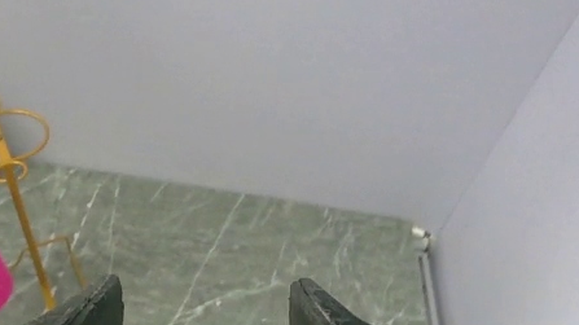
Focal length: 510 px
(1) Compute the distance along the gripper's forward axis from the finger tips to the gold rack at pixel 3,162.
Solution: About 29.3 cm, forward only.
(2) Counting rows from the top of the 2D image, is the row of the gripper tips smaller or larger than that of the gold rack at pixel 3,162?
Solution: The row number is larger for the gripper tips.
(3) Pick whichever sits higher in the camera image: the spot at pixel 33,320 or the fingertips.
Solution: The fingertips are higher in the camera image.
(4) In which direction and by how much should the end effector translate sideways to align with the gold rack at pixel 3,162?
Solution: 22.3 cm left, roughly.
